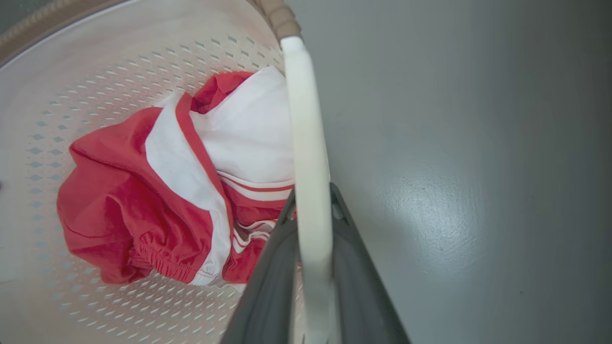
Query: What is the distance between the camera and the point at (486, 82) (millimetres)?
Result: 203 millimetres
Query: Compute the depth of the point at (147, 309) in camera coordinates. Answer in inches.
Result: 8.6 inches
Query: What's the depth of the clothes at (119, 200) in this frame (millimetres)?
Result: 186 millimetres
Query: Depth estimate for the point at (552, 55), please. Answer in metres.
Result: 0.175 metres
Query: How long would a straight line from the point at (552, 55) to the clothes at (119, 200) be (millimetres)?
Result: 368 millimetres
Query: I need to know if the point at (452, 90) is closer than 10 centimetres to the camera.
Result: no
